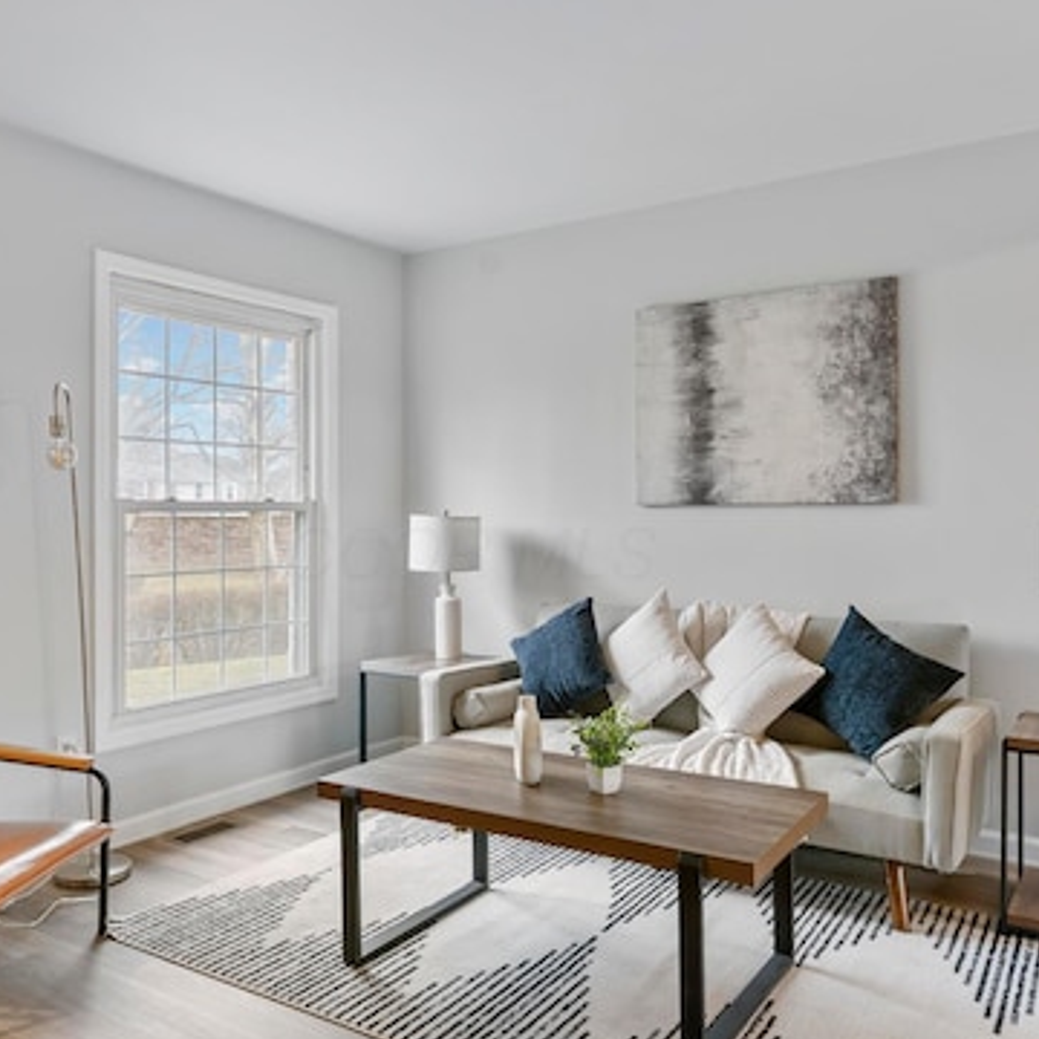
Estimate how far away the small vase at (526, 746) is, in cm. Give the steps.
Edges: (526, 694), (529, 787)
Actual span ≈ 26.7 cm
Apparent span = √((529 - 526)² + (787 - 694)²) = 93 px
Focal length ≈ 1000 px
Depth = focal length · actual span / apparent span = 1000 · 26.7 / 93 = 287.1 cm
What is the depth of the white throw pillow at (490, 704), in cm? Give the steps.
Edges: (451, 709), (520, 694)
Actual span ≈ 27.7 cm
Apparent span = √((520 - 451)² + (709 - 694)²) = 71 px
Depth = focal length · actual span / apparent span = 1000 · 27.7 / 71 = 390.1 cm
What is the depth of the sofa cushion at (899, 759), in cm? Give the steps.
Edges: (914, 726), (914, 792)
Actual span ≈ 20.0 cm
Apparent span = 792 - 726 = 66 px
Depth = focal length · actual span / apparent span = 1000 · 20.0 / 66 = 303.0 cm
